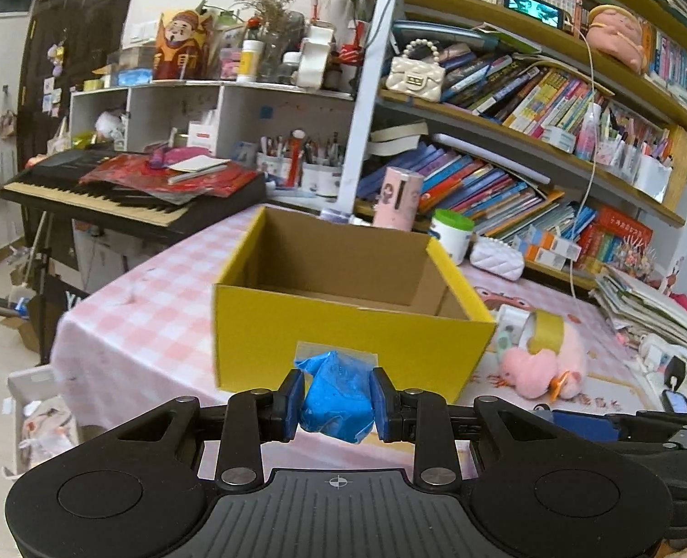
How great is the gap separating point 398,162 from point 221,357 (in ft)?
2.315

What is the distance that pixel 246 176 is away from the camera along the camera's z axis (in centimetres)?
78.8

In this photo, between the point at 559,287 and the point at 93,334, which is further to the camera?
the point at 559,287

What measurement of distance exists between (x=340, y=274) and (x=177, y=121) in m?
1.093

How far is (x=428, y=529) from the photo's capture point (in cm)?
4.4

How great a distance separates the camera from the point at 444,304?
39.7cm

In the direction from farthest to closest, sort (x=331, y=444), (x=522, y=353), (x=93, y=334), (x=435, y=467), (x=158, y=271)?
(x=158, y=271)
(x=522, y=353)
(x=93, y=334)
(x=331, y=444)
(x=435, y=467)

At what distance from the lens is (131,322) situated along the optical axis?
1.165 feet

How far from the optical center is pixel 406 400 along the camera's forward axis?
4.11 inches

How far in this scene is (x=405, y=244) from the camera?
474 mm

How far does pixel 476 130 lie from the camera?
77.0cm

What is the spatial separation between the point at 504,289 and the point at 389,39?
636 mm

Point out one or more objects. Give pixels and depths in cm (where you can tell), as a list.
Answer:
- phone (679, 402)
- keyboard (124, 194): 63.0 cm
- open yellow cardboard box (348, 340)

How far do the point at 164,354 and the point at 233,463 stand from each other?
32.0 centimetres

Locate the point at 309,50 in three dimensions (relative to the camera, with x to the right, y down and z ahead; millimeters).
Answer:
(-74, -506, 627)

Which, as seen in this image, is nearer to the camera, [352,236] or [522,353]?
[522,353]

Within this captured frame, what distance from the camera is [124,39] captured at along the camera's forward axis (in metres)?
1.008

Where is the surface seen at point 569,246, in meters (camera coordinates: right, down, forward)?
(0.588, -0.091, 0.746)
